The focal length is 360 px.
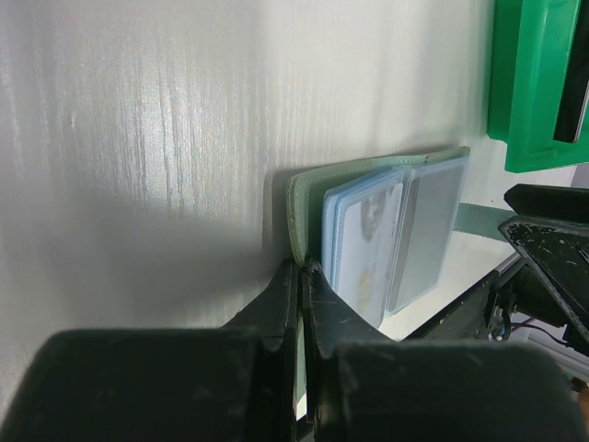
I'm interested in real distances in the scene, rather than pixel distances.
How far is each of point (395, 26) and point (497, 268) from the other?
1.151 ft

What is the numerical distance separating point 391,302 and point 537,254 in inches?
3.19

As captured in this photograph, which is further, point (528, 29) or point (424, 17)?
point (528, 29)

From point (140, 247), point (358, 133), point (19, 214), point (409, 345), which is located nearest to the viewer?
point (409, 345)

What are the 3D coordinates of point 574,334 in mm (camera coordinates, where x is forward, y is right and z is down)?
(418, 324, 133)

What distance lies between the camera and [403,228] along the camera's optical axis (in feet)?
0.622

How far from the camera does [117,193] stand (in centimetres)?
9.4

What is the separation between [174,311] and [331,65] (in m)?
0.104

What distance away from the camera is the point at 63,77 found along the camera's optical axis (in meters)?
0.078

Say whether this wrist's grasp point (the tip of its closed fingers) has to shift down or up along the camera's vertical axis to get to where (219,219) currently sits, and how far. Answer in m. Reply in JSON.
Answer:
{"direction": "up", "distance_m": 0.020}

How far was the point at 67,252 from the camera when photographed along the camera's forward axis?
0.089 metres

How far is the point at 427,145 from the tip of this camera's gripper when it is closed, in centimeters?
11.3

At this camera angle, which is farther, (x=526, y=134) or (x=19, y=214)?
(x=526, y=134)

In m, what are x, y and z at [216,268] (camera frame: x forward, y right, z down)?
(0.125, -0.029, 0.016)

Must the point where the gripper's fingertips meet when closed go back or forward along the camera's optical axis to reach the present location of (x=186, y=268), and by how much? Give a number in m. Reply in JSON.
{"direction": "back", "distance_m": 0.033}

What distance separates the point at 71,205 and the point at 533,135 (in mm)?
256

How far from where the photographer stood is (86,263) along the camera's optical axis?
9.3 centimetres

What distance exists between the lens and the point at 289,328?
79 millimetres

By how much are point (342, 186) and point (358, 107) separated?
1.42 inches

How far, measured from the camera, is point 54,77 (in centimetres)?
7.7

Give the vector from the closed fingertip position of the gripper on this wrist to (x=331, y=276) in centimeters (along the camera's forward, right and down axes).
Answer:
(0.0, 1.3, 0.4)

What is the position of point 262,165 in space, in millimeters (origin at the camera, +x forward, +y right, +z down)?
(126, -13, -20)

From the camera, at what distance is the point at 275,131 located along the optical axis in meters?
0.125

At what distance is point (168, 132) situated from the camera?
3.88 inches

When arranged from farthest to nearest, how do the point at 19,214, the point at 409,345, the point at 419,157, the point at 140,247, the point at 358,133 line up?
the point at 419,157 → the point at 358,133 → the point at 140,247 → the point at 19,214 → the point at 409,345

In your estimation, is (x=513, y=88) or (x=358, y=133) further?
(x=513, y=88)
